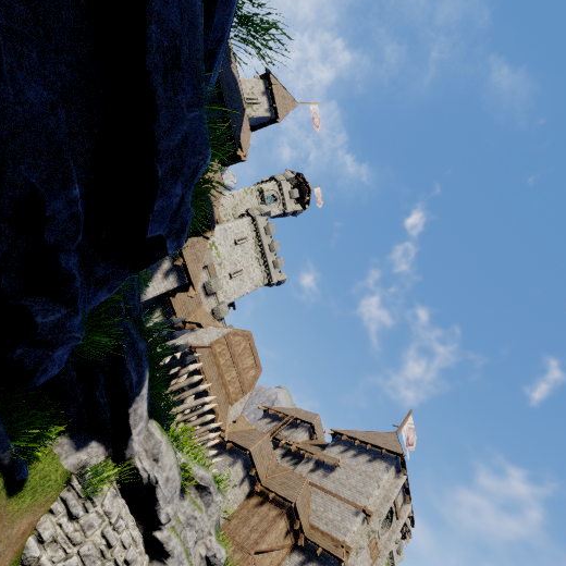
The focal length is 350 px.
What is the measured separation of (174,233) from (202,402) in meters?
10.9

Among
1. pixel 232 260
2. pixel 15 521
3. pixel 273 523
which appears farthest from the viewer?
pixel 232 260

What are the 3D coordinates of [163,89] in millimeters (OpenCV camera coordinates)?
(-905, -1478, 2852)

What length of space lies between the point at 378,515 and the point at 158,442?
69.8ft

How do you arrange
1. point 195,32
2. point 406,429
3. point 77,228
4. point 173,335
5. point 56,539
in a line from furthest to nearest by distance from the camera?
point 406,429 > point 173,335 > point 56,539 > point 77,228 > point 195,32

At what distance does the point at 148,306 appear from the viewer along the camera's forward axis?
21.0 m

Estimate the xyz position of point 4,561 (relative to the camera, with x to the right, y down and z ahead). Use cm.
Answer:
(-493, 498, 620)

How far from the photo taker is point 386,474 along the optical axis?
2514 centimetres

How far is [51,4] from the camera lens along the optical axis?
7.72ft

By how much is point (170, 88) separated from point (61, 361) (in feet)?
15.9

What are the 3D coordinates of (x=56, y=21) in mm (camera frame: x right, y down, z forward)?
(-1426, -1648, 2414)

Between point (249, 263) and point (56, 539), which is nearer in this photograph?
point (56, 539)

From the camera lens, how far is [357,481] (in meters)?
25.1

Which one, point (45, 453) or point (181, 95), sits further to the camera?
point (45, 453)

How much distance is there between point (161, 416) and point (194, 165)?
8.46 metres

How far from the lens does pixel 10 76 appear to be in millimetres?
2368

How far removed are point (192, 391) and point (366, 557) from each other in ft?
65.2

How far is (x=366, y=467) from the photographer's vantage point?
85.7 ft

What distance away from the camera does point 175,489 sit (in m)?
9.70

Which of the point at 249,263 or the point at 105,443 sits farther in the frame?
the point at 249,263

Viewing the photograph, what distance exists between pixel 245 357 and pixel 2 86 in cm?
2104

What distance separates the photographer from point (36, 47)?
7.86 feet

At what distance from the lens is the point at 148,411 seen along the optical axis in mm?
8888
